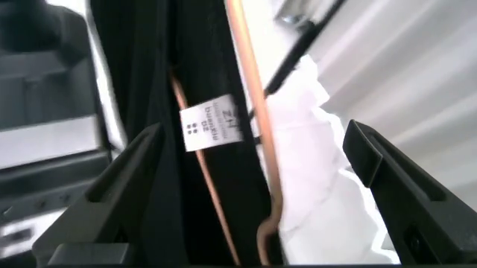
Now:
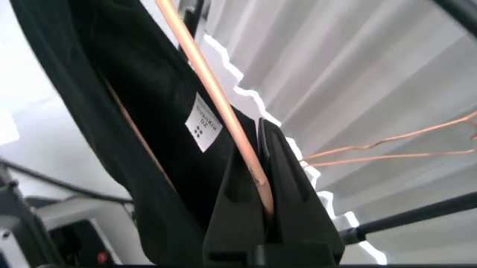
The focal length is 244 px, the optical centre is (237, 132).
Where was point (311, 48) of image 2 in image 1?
[424, 87]
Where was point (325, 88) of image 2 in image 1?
[430, 136]
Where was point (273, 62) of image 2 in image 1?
[368, 92]
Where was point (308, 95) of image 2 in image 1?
[404, 139]
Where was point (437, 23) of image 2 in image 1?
out of view
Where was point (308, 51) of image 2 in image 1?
[419, 90]
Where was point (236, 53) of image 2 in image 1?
[326, 73]
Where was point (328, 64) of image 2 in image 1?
[443, 110]
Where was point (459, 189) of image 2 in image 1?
out of view
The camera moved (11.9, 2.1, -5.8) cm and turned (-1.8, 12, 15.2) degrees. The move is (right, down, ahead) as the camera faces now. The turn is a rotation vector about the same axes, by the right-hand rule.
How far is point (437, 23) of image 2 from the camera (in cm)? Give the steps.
Match in image 1: out of view, so can't triangulate
Depth by eye ≈ 78.9 cm
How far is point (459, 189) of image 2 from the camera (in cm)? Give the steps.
Match in image 1: out of view, so can't triangulate
Depth by eye ≈ 91.4 cm
